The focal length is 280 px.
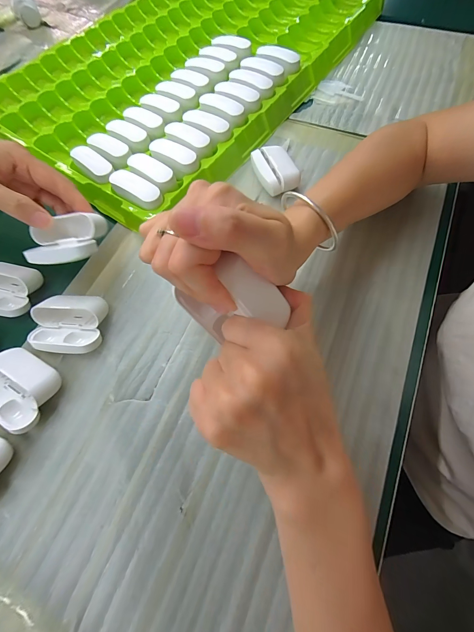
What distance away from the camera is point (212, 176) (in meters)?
0.305

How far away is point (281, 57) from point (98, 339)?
0.421 metres

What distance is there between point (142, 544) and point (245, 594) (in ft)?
0.251

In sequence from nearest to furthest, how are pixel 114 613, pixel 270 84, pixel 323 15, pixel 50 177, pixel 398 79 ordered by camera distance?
pixel 114 613 < pixel 50 177 < pixel 270 84 < pixel 398 79 < pixel 323 15

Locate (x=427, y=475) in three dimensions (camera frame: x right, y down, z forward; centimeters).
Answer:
(22.6, 18.3, 35.5)

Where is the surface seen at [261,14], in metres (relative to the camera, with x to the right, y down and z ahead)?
(0.040, -0.512, 0.413)

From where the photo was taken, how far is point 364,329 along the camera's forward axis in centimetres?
25.7

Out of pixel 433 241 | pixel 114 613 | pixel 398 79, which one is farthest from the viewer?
pixel 398 79

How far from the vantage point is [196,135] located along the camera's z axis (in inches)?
11.76

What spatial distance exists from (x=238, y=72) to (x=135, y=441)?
44.4cm

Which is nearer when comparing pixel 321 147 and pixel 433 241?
pixel 433 241

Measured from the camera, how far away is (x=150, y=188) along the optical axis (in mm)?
276

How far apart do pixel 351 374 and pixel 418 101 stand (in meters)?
0.384

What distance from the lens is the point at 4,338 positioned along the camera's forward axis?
27.8 cm

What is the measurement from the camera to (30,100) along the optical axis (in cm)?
36.6

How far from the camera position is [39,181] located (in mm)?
235

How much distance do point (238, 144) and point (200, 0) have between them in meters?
0.414

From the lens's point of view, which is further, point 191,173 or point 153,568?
point 191,173

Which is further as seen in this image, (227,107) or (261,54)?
(261,54)

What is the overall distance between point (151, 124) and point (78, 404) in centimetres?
32.1

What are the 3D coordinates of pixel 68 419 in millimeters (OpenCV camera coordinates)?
(-144, 84, 251)

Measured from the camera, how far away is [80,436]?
0.246m

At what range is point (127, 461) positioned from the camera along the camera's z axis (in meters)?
0.232
